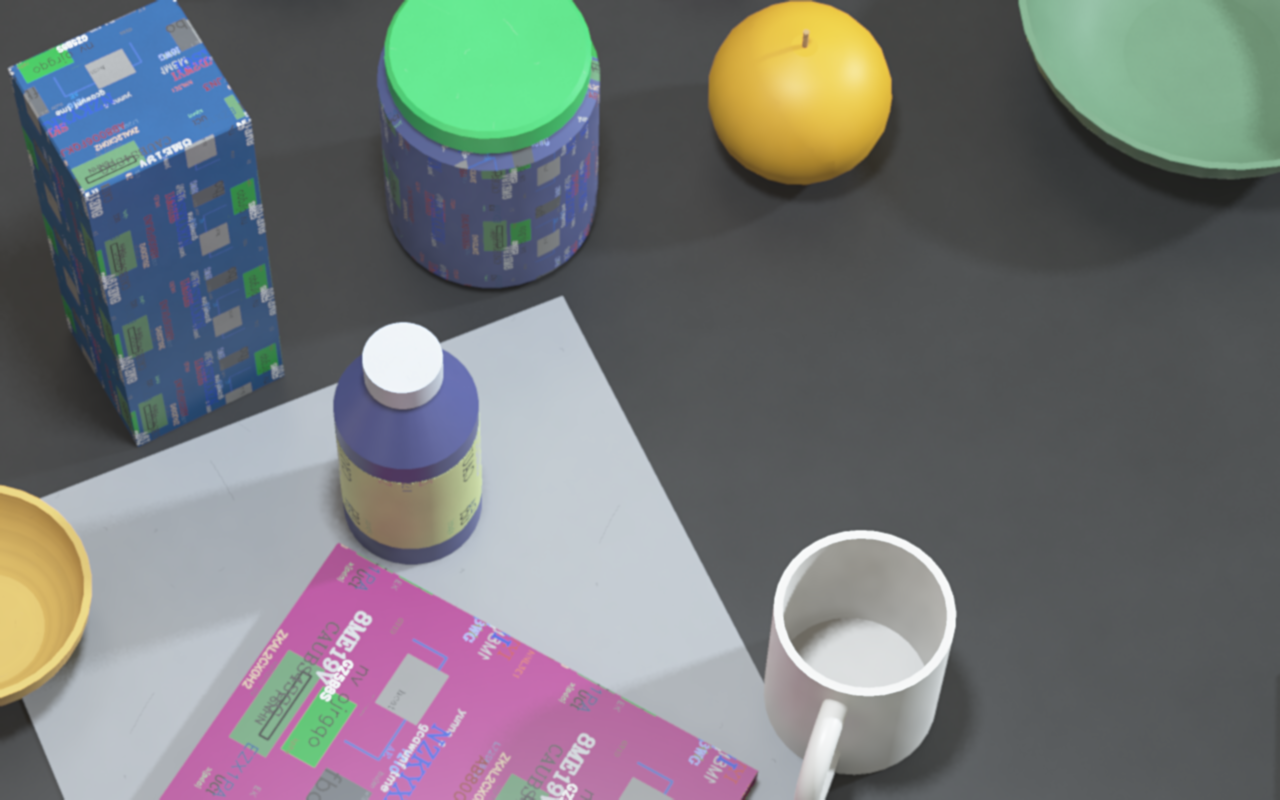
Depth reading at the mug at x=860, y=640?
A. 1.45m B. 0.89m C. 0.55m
A
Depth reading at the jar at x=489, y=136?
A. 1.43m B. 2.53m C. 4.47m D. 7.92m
A
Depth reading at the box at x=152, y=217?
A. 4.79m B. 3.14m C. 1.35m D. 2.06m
C
